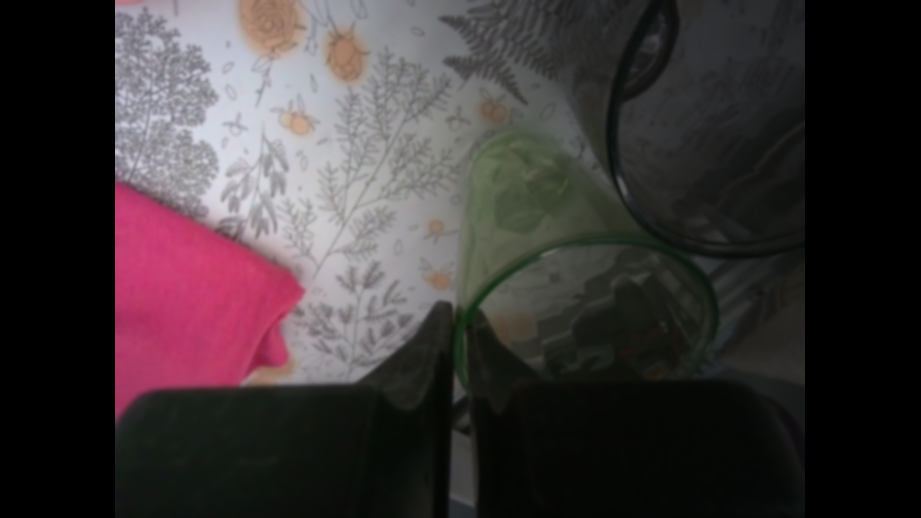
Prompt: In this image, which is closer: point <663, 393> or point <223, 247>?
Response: point <663, 393>

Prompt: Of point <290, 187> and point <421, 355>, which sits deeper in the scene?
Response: point <290, 187>

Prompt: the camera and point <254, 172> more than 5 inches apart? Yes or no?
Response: yes

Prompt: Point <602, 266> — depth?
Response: about 6.7 inches

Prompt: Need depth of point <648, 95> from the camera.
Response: about 8.8 inches

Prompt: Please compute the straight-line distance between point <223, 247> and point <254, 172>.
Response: about 2.0 inches

